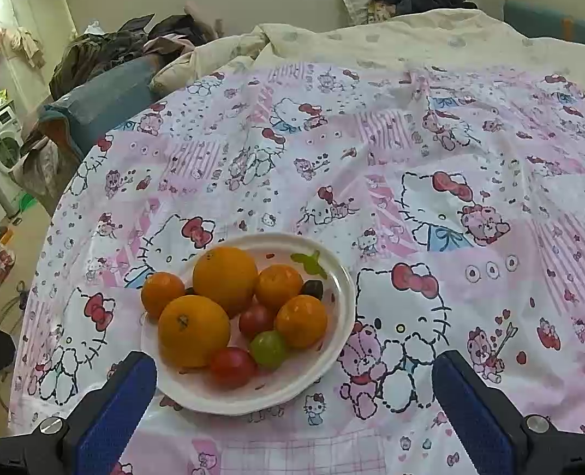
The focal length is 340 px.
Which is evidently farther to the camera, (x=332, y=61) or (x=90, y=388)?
(x=332, y=61)

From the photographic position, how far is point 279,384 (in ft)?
0.782

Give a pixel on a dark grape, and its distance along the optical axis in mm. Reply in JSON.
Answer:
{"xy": [313, 287], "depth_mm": 292}

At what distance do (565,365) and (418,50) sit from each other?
100.6cm

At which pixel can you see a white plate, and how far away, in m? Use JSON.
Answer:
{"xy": [340, 278], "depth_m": 0.289}

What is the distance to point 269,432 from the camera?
214mm

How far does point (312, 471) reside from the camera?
18.6cm

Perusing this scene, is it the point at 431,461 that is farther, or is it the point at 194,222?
the point at 194,222

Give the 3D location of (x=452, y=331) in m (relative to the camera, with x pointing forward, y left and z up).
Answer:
(0.237, -0.127, -0.073)

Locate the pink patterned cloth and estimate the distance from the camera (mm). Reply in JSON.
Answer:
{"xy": [499, 223], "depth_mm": 299}

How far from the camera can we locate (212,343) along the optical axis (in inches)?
10.04

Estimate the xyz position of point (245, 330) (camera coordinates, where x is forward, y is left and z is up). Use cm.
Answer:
(27.5, 4.0, -7.8)

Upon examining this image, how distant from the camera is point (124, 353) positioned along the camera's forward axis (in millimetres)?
285

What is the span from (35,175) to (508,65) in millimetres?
1276

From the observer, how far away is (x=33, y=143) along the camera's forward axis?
0.759 meters

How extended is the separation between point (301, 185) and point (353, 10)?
131.6cm

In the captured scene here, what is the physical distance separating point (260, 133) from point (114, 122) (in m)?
0.310

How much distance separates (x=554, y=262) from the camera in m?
0.252

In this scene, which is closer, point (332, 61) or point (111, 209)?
point (111, 209)

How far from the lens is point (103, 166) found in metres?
0.490
